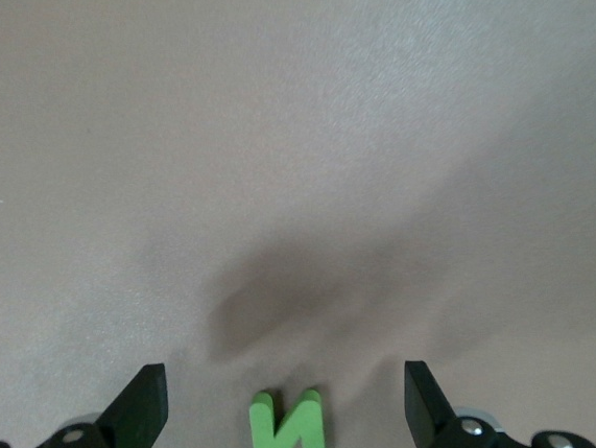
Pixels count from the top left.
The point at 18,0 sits 166 mm from the camera.
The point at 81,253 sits 173 mm from the camera.
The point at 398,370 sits 167 mm from the camera.
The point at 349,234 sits 164 mm from the camera.
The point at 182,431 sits 177 mm from the camera.
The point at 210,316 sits 171 mm from the camera.
